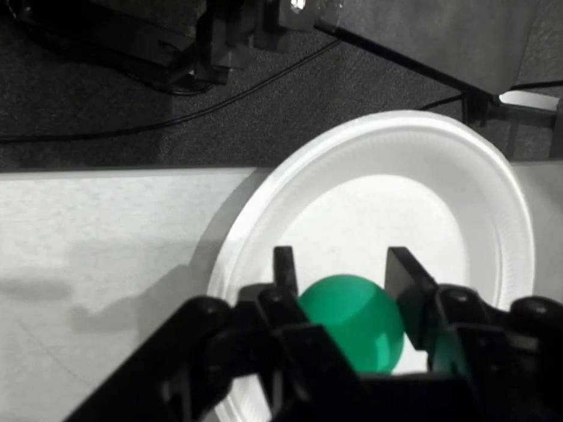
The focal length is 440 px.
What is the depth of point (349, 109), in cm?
114.8
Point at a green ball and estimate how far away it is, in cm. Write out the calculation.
Position in the image: (347, 304)
Edges: (323, 279), (397, 360)
Apparent span = sqrt((397 - 323)**2 + (360 - 279)**2) = 110 px
Actual span ~ 3.7 cm
Depth = focal length * actual span / apparent span = 440 * 3.7 / 110 = 14.8 cm
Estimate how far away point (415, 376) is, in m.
0.097
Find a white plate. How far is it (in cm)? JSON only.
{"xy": [397, 181], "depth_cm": 26.6}
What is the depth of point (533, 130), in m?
1.170
